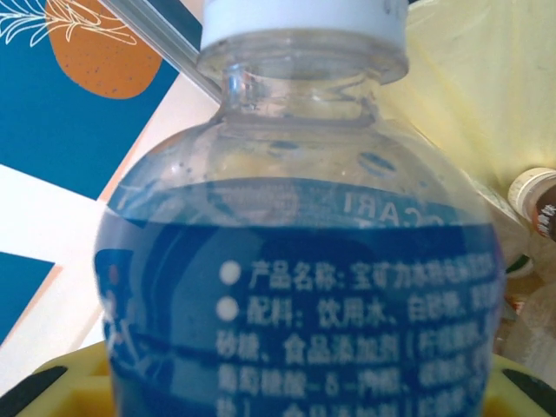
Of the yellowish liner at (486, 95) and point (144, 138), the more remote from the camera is point (144, 138).
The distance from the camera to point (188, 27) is 44.6 centimetres.
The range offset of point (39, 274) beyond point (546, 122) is 38.9 centimetres.
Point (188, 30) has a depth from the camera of 46.0 centimetres.
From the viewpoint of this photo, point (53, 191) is 51.0 centimetres away.
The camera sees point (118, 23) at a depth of 47.0 centimetres.
